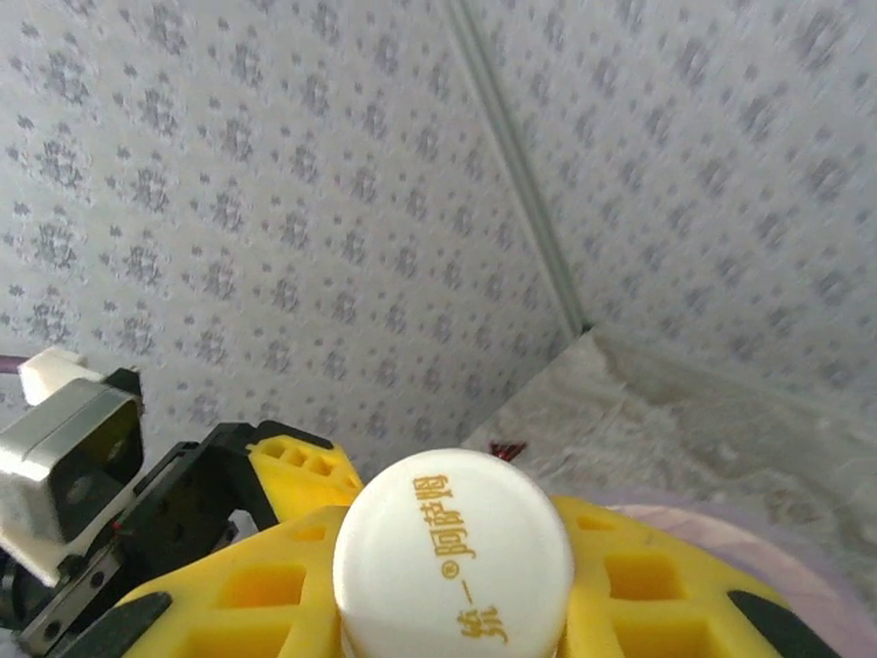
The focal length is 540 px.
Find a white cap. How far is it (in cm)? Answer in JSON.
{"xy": [452, 565], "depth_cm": 6.3}
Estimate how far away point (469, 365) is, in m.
0.918
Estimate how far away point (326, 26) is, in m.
0.662
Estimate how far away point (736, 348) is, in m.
0.746
